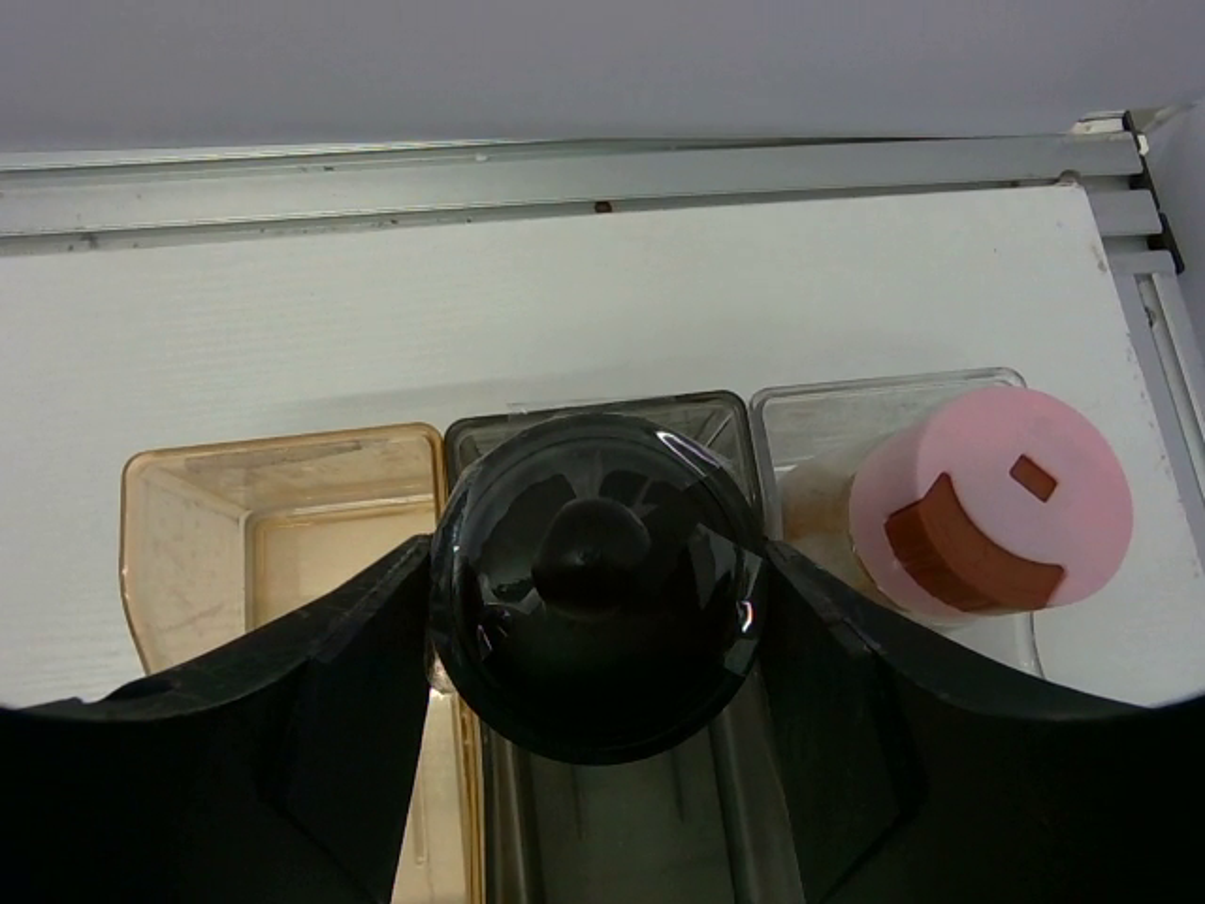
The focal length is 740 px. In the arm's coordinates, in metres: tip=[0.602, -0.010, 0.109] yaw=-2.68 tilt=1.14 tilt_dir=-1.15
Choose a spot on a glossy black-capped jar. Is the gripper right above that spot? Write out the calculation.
Glossy black-capped jar: at (601, 622)
Spot straight below the gripper: (596, 553)
Gap right in the image ≈ -0.001 m
Gap up in the image ≈ -0.015 m
Image right, in the arm's axes = (cos(yaw), sin(yaw)) = (cos(-2.68), sin(-2.68)) = (-0.895, -0.445)
Image up, in the arm's axes = (-sin(yaw), cos(yaw)) = (0.445, -0.895)
Move = gap right · image right + gap up · image up = -0.001 · (-0.895, -0.445) + (-0.015) · (0.445, -0.895) = (-0.006, 0.014) m
New position = tip + move = (0.602, -0.010) + (-0.006, 0.014) = (0.596, 0.004) m
Length of the move = √((-0.006)² + 0.014²) = 0.015 m
Lined up (within 0.02 m)? 0.015 < 0.02, so yes
